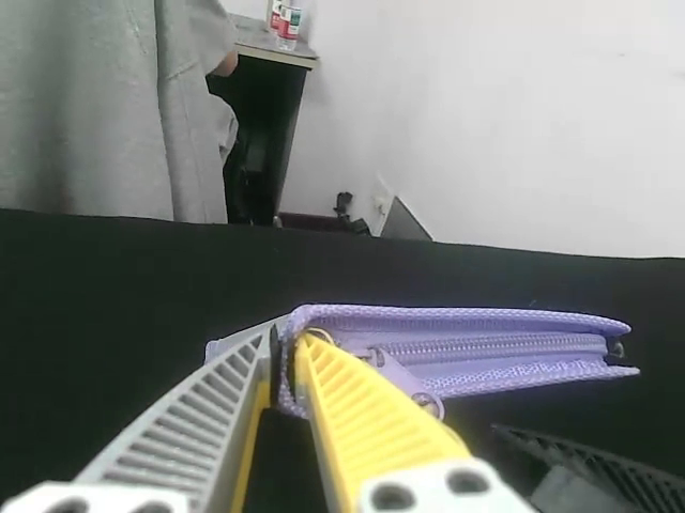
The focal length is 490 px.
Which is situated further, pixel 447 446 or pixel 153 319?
pixel 153 319

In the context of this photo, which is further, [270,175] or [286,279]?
[270,175]

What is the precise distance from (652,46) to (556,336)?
0.869m

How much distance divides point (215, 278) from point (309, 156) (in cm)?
177.0

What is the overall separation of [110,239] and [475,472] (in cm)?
41.6

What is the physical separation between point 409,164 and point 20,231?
1.381 m

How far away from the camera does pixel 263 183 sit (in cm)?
215.9

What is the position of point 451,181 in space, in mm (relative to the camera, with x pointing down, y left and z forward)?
(-202, -350, 1417)

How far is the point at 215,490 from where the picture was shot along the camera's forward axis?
0.280 ft

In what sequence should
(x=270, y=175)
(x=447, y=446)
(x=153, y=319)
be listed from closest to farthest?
(x=447, y=446) → (x=153, y=319) → (x=270, y=175)

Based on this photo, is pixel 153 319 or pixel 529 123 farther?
pixel 529 123

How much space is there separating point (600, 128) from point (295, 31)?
4.404ft

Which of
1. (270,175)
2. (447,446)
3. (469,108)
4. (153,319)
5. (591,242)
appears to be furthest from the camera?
(270,175)

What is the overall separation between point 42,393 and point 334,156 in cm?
191.4

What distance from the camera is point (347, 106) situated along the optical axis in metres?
2.016

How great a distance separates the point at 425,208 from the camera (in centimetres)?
154.1

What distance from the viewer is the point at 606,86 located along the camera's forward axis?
92.7cm

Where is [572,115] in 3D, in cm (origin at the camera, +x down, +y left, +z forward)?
(-27.6, -49.4, 100.2)

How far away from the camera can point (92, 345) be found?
32.5cm

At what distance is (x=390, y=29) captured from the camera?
1.778 m

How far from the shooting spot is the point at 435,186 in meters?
1.501

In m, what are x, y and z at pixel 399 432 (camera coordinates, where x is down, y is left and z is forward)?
(0.036, -0.013, 0.095)

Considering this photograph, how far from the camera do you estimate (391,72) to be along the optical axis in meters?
1.775
